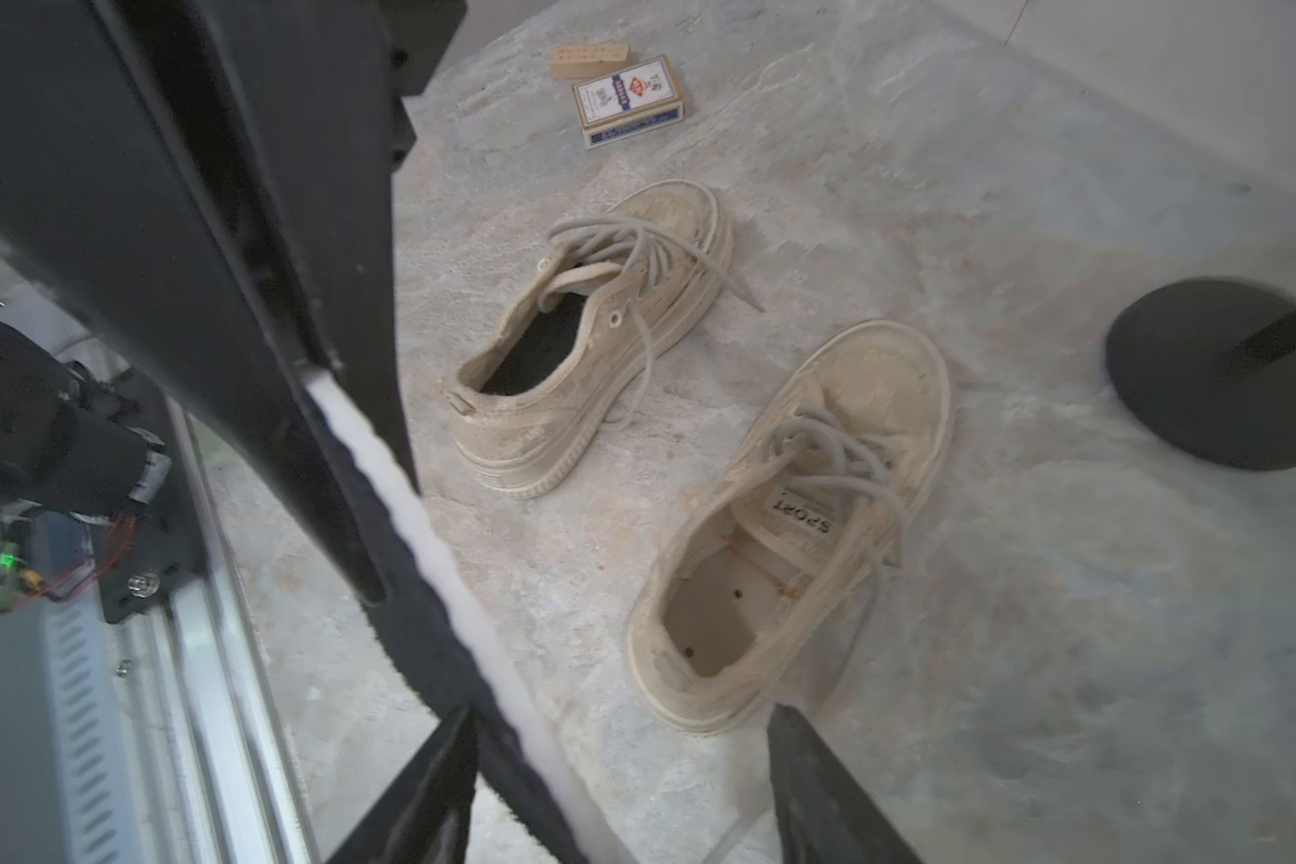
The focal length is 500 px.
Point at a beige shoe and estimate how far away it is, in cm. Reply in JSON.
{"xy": [624, 287], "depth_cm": 28.1}
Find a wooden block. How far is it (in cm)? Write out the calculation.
Location: (579, 60)
Endpoints: (549, 62), (629, 59)
Span in pixels = √((629 − 549)² + (62 − 59)²) = 80 px
Physical span ≈ 7.9 cm
Depth = focal length × physical span / span in pixels = 500 × 7.9 / 80 = 49.4 cm
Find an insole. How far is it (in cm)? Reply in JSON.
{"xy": [549, 336], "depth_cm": 31.5}
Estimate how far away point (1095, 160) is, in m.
0.377
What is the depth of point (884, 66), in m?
0.441
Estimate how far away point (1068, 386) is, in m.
0.317
